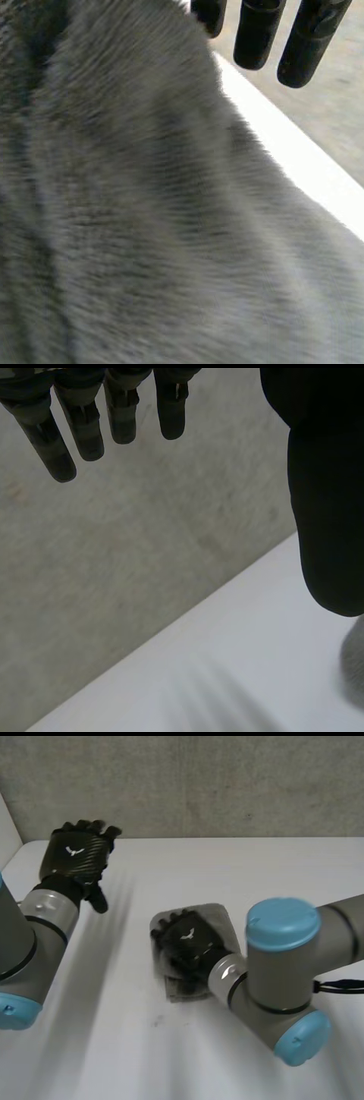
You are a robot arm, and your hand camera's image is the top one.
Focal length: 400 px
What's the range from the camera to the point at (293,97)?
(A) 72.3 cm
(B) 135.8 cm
(A) 72.3 cm
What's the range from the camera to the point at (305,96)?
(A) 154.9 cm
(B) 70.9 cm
(B) 70.9 cm
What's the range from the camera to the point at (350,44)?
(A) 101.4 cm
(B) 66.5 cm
(B) 66.5 cm
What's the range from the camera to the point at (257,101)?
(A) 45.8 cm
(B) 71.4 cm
(B) 71.4 cm
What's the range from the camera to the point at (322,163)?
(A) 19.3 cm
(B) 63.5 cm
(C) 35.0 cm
(B) 63.5 cm
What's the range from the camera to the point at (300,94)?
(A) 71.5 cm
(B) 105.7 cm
(A) 71.5 cm
